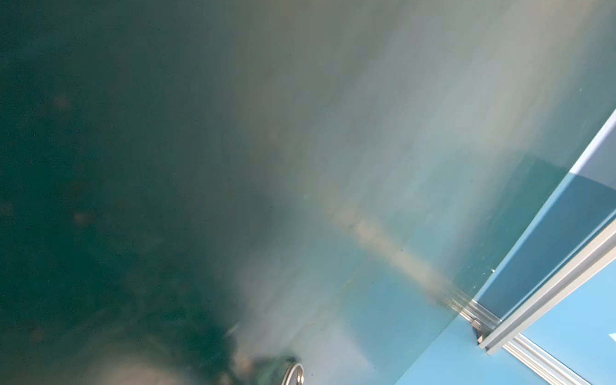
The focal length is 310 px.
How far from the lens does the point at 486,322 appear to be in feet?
2.347

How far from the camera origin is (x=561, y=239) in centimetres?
52.3

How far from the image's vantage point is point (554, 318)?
618mm

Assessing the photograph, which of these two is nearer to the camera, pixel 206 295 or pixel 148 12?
pixel 148 12

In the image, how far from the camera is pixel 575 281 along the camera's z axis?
0.485m

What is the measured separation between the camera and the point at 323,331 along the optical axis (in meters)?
0.116

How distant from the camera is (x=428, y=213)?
5.14 inches

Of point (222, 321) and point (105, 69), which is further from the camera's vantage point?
point (222, 321)

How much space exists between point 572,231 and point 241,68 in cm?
60.5

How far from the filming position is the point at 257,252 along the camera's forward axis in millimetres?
60

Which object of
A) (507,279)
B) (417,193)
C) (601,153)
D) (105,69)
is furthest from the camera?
(507,279)

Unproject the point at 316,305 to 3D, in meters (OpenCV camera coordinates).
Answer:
(0.002, 0.034, 0.097)

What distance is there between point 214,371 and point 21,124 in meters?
0.067

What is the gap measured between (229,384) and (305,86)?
3.03 inches

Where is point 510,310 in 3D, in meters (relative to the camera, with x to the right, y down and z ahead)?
(0.383, 0.218, 0.647)

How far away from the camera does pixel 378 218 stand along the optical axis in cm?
9.6

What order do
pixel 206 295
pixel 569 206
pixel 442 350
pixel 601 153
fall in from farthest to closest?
pixel 442 350 → pixel 569 206 → pixel 601 153 → pixel 206 295

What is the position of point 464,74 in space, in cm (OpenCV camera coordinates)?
(3.7, -2.6, 8.6)

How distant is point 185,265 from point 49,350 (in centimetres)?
2.2

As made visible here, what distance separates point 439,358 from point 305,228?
77.3cm

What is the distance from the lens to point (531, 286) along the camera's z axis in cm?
60.6

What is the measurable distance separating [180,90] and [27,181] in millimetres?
18

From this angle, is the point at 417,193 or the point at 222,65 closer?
the point at 222,65
